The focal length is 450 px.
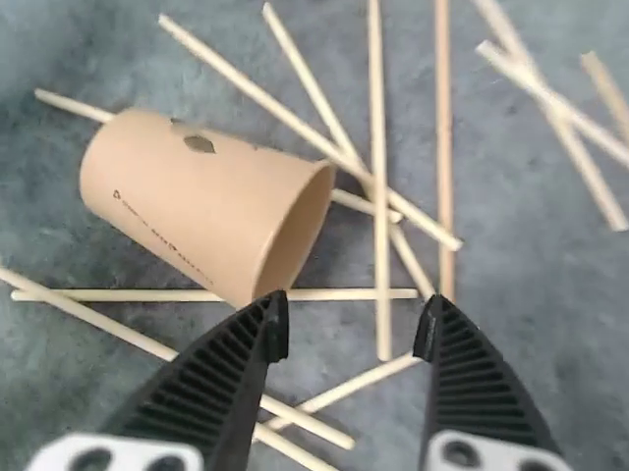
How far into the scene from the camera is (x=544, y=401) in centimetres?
23.9

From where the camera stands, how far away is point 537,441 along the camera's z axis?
0.08 metres

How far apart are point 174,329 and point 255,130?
0.384 ft

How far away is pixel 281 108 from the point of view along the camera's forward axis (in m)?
0.26

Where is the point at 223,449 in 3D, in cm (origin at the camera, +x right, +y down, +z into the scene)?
(-1.5, 4.0, 8.1)

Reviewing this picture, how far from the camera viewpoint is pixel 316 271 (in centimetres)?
24.8

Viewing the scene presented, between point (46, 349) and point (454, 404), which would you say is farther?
point (46, 349)

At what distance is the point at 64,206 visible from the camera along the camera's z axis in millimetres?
244

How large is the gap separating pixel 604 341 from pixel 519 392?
0.640 ft

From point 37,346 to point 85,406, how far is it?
0.127ft

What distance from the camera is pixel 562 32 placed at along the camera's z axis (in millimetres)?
269

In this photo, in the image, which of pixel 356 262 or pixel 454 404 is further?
pixel 356 262

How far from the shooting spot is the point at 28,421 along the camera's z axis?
221 millimetres

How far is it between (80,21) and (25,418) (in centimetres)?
22.1

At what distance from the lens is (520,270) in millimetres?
252

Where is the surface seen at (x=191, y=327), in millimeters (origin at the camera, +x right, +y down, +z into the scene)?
(-62, 50, 234)

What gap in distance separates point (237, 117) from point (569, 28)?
206 mm

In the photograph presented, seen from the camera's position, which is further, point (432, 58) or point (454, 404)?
point (432, 58)

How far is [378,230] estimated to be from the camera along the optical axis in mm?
243

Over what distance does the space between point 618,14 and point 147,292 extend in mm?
321

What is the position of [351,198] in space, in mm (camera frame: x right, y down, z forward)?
(23, -18, 246)
